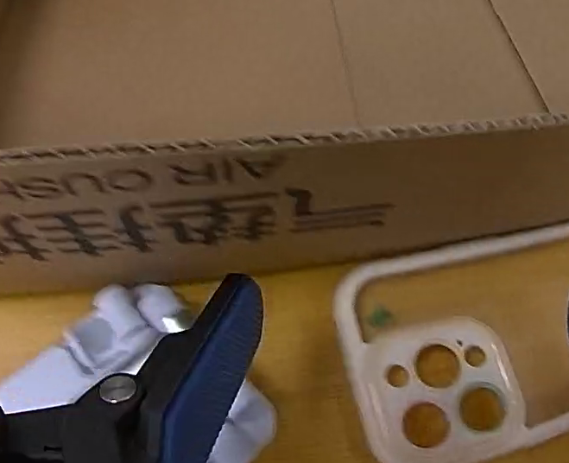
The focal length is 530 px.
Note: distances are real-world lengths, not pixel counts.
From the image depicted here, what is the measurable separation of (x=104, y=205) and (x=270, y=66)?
123 millimetres

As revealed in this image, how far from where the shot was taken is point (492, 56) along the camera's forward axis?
0.230m

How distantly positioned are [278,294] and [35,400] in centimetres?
9.0

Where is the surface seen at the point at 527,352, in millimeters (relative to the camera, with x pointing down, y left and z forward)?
(46, -83, 172)

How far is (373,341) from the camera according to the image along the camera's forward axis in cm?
16.6

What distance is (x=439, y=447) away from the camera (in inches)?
5.92

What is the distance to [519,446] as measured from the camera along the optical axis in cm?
15.1

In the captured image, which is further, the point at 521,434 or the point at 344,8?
the point at 344,8

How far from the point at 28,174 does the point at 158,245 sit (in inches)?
1.96

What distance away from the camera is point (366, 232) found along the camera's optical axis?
16.1cm

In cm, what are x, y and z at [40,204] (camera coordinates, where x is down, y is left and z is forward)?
(-0.4, 5.7, 11.5)

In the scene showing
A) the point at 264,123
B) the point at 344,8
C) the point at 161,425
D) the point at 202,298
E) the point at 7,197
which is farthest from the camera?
the point at 344,8

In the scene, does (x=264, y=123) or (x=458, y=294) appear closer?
(x=458, y=294)

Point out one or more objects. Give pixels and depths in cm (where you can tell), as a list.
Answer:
- open cardboard box [275, 224]: 14.4 cm
- white packet [102, 345]: 15.8 cm
- clear phone case [499, 345]

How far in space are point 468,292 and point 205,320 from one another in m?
0.113

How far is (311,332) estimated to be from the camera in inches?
6.96

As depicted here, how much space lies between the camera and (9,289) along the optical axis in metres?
0.167

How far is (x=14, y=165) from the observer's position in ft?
0.324
